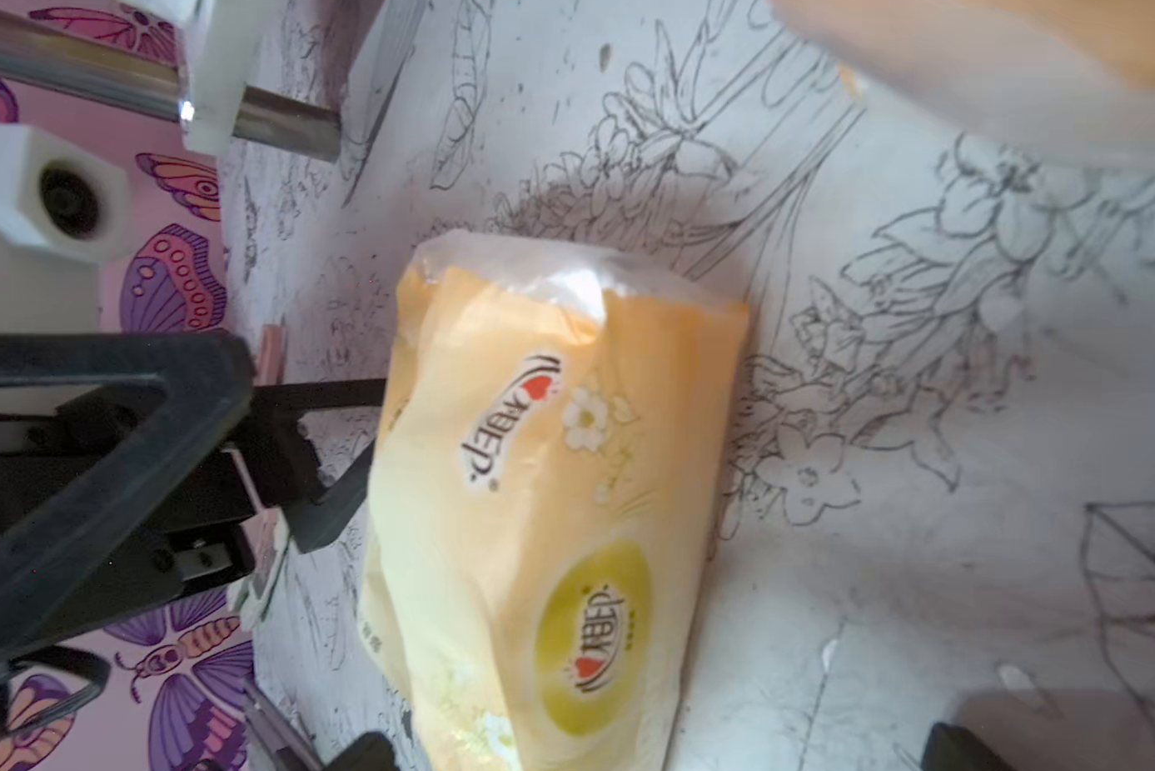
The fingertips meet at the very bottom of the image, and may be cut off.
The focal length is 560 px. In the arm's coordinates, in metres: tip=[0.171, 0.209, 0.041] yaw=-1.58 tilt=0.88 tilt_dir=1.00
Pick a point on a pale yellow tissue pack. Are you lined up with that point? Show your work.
Pale yellow tissue pack: pixel (545, 473)
Where the gripper would land if lowered straight down: (785, 693)
Gap right in the image ~ -0.018 m
Gap up in the image ~ 0.046 m
Image right, in the arm's axes = (cos(yaw), sin(yaw)) = (cos(-1.58), sin(-1.58)) = (-0.009, -1.000)
Image up, in the arm's axes = (-sin(yaw), cos(yaw)) = (1.000, -0.009)
Move = gap right * image right + gap up * image up = -0.018 * (-0.009, -1.000) + 0.046 * (1.000, -0.009) = (0.046, 0.018) m
New position = tip + move = (0.171, 0.209) + (0.046, 0.018) = (0.217, 0.227) m
Length of the move = sqrt(0.046**2 + 0.018**2) = 0.049 m
Lined up (within 0.02 m)? 0.049 >= 0.02, so no
